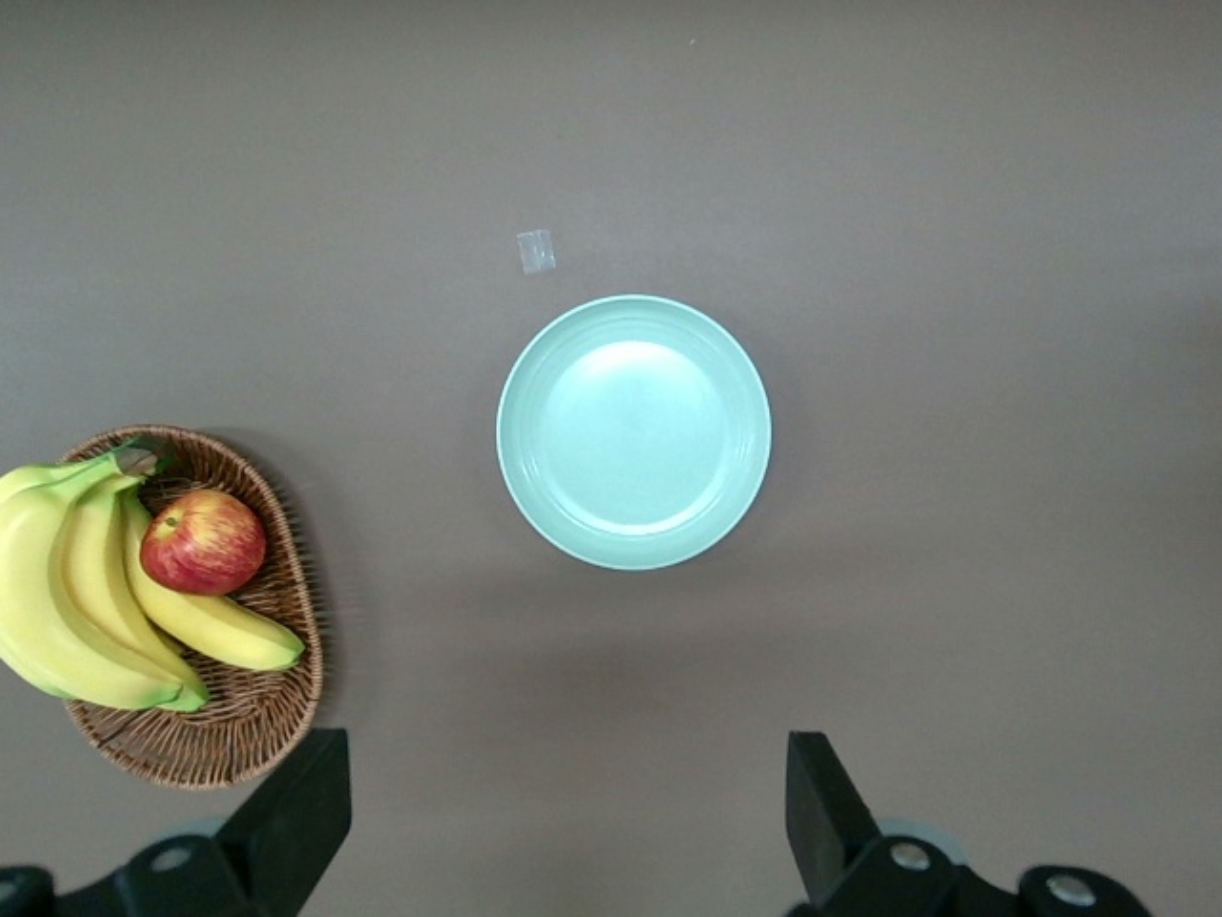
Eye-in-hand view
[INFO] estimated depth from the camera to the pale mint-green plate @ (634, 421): 55 cm
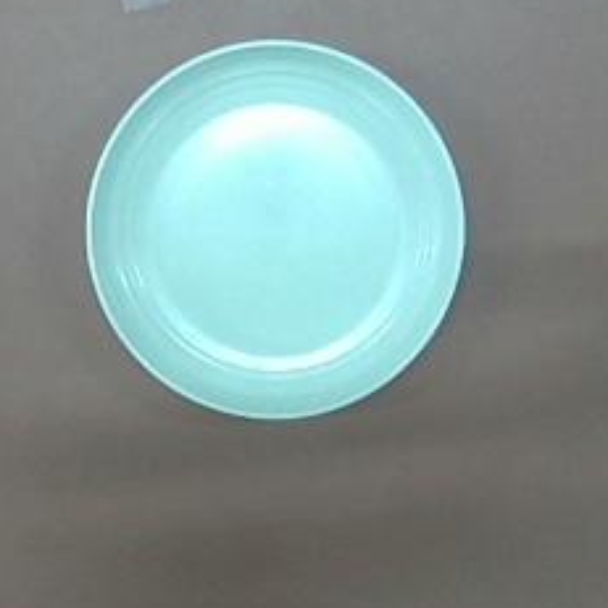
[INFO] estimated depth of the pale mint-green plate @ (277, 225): 55 cm
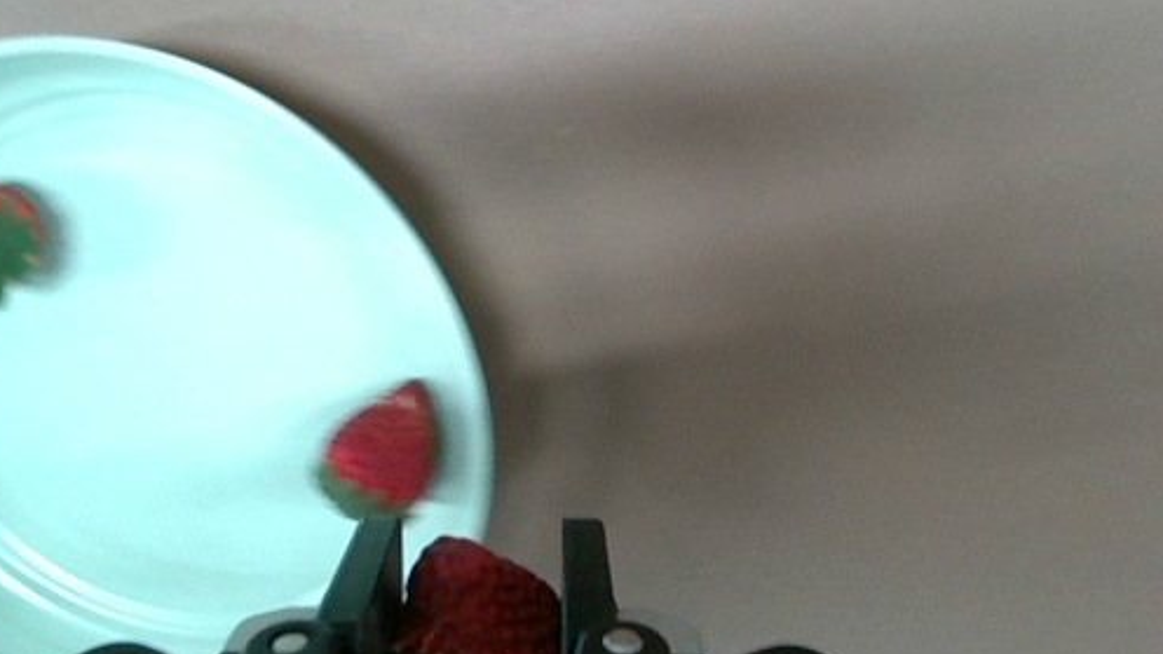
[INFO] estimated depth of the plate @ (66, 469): 27 cm
